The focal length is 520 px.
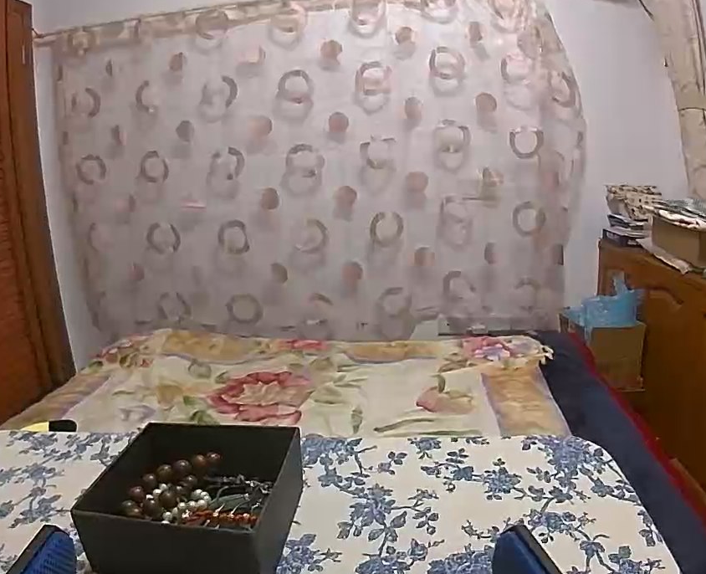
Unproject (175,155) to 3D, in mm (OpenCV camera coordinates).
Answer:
(-750, -600, 2118)

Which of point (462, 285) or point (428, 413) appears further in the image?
point (462, 285)

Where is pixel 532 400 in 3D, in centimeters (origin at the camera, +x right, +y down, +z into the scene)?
(42.8, 25.0, 114.6)

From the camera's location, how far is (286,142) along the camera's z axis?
6.947ft

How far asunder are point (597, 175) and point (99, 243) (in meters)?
2.284

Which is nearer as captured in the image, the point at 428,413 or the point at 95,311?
the point at 428,413

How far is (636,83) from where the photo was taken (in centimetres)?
199.8

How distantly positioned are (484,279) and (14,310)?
5.883 feet

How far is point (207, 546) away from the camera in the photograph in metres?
0.257

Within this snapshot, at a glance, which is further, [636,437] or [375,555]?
[636,437]

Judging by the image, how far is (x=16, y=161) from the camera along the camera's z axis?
119.1 centimetres

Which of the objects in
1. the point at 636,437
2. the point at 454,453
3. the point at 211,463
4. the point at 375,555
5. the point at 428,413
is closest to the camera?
the point at 375,555

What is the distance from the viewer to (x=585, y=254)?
2187mm

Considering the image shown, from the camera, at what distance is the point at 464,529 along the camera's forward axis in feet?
1.087

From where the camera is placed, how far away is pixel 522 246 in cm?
214.6

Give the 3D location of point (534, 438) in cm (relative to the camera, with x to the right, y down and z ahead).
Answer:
(17.5, 13.5, 45.0)

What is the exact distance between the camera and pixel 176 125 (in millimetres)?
2091

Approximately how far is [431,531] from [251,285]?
1979 millimetres

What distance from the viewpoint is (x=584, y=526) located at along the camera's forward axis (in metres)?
0.322

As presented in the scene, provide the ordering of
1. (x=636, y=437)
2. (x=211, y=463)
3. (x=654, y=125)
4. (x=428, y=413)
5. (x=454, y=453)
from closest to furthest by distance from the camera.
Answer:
(x=211, y=463) → (x=454, y=453) → (x=636, y=437) → (x=428, y=413) → (x=654, y=125)

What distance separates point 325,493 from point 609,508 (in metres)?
0.229

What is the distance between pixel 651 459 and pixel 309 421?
73.1 centimetres

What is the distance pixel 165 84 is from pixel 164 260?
0.810 m
